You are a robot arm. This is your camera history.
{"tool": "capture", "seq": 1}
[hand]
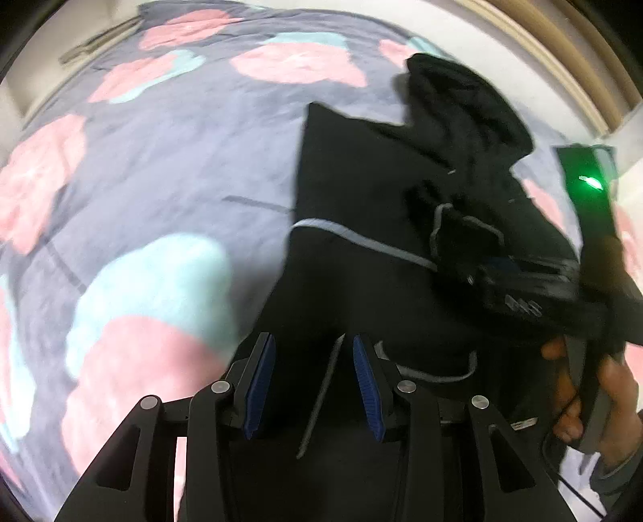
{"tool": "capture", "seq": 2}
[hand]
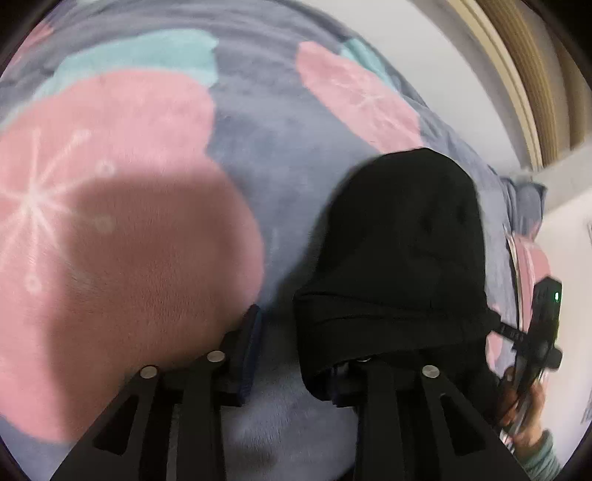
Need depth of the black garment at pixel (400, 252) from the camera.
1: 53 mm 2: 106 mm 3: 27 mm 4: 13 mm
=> 2
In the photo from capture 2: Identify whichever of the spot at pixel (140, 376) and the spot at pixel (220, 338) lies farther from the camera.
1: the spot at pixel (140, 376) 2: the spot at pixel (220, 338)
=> 2
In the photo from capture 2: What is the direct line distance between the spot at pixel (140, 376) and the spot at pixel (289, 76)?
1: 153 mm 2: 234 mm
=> 2
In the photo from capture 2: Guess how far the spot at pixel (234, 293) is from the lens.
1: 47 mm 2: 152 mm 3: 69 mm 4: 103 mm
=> 4
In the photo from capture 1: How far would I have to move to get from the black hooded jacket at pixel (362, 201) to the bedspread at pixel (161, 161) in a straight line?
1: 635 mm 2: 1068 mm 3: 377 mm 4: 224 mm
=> 4
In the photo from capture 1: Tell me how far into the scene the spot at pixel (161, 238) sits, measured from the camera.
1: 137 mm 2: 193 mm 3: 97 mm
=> 2
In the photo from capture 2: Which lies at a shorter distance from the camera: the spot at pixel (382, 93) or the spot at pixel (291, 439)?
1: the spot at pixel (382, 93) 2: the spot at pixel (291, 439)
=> 2
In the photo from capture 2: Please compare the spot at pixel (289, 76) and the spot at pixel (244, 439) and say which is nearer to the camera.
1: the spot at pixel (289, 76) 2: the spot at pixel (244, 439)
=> 2
